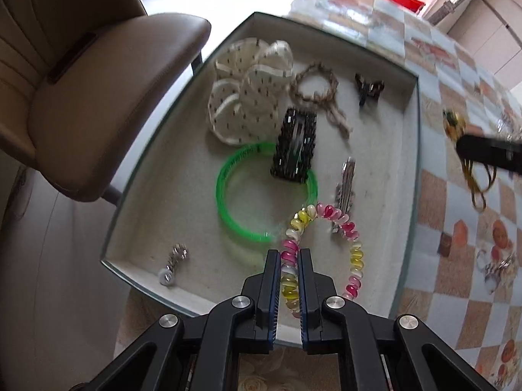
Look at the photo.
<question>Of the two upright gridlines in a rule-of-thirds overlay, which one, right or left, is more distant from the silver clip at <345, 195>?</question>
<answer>left</answer>
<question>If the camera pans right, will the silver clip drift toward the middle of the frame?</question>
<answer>yes</answer>
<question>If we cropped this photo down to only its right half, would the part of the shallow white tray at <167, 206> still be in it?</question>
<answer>no</answer>
